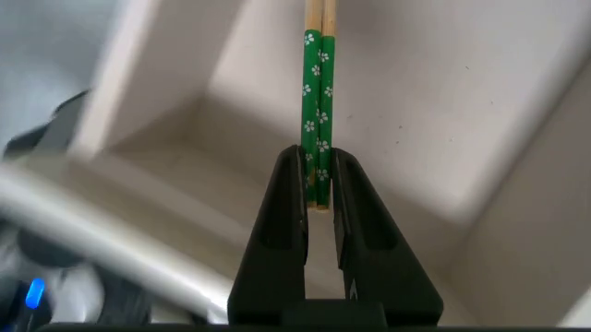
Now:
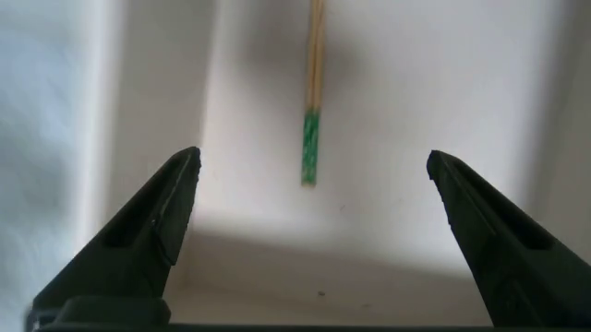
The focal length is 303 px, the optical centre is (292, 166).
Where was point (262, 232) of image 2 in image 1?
[268, 116]
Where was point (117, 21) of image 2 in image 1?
out of view
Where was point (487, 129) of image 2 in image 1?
[506, 88]
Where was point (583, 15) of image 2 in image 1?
out of view
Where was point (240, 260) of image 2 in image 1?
[239, 135]
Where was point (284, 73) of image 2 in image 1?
out of view
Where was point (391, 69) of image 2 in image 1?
out of view
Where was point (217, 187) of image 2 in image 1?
[240, 57]
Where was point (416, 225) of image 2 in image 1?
[408, 154]
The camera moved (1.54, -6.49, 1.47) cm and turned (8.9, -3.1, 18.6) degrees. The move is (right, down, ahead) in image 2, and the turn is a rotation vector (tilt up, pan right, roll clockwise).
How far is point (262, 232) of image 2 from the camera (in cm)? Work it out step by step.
Same point in image 1: (268, 116)
Lens distortion: small
Without the rotation = (268, 116) rotated by (-8.9, 3.1, -18.6) degrees = (277, 170)
Parallax in y = 170 - 232 = -62 px
Pixels from centre = 170 - 166 = 4 px
Depth = (focal length * move down - pixels from centre * move ahead) / parallax = (303 * (-6.49) - 4 * 1.47) / (-62) = (-1966.47 - 5.88) / (-62) = -1972.35 / (-62) = 31.8 cm
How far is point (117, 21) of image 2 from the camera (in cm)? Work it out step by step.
Same point in image 1: out of view, so can't triangulate
Depth ~ 16.4 cm
